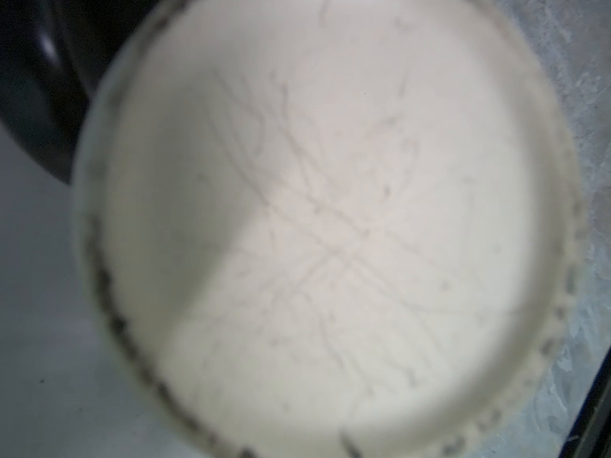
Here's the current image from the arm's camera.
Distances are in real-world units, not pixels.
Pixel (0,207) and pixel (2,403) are 0.073 metres apart.
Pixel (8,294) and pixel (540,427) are 0.271 metres apart.
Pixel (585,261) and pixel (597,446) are 0.101 metres apart.
